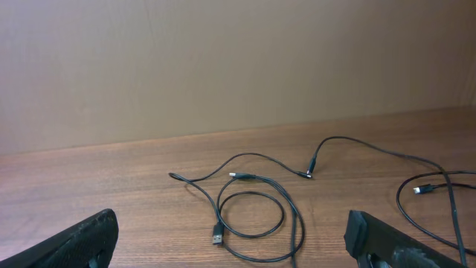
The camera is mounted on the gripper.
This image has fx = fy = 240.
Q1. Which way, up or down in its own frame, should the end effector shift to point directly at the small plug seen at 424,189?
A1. down

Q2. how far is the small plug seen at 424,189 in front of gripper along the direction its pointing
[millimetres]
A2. approximately 209mm

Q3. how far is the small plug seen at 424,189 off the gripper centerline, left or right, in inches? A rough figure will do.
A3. right by 11in

